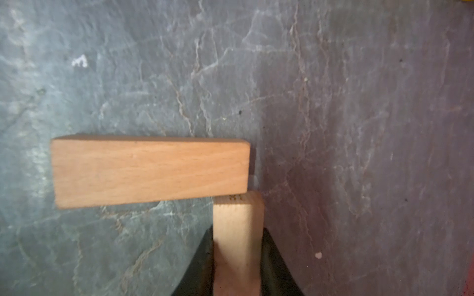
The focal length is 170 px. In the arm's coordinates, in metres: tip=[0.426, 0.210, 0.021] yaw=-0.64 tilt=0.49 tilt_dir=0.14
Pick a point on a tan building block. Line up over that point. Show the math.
Tan building block: pixel (237, 215)
Going straight down, the gripper lands at: (235, 239)
Error right in the picture: about -0.003 m
Error up in the picture: about 0.020 m
Picture right, in the arm's axes = (cos(yaw), sin(yaw)) = (cos(-0.64), sin(-0.64)) = (0.802, -0.597)
Picture up, in the arm's axes = (-sin(yaw), cos(yaw)) = (0.597, 0.802)
Move = error right * picture right + error up * picture up = -0.003 * (0.802, -0.597) + 0.020 * (0.597, 0.802) = (0.010, 0.018) m
New position = tip + move = (0.426, 0.210) + (0.010, 0.018) = (0.436, 0.228) m
Distance to move = sqrt(0.010^2 + 0.018^2) = 0.021 m
Already lined up (within 0.02 m)? 0.021 >= 0.02, so no
